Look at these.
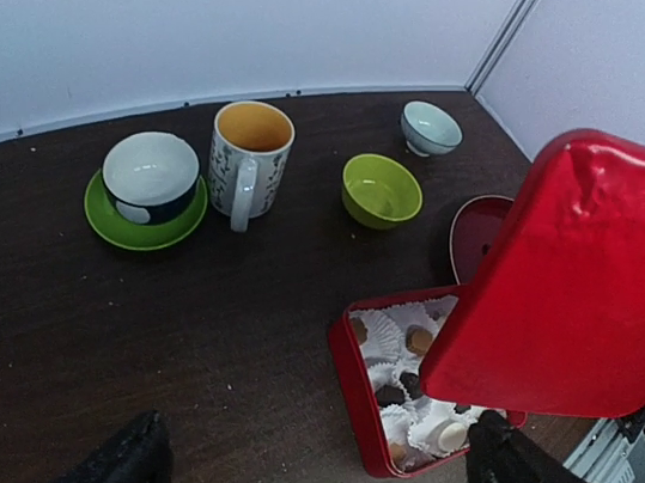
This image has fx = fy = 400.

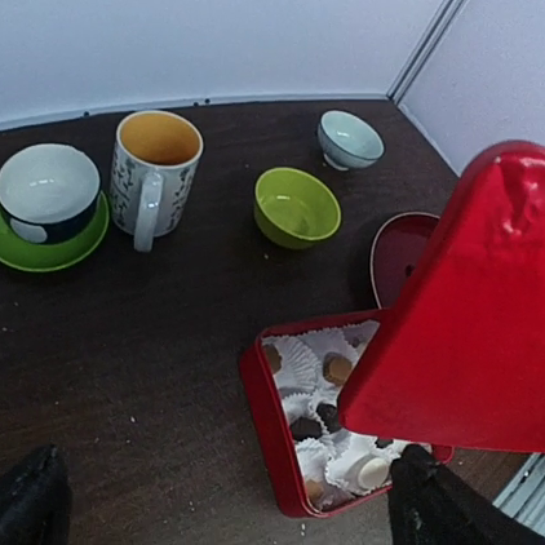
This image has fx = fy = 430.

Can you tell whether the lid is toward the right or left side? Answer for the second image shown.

right

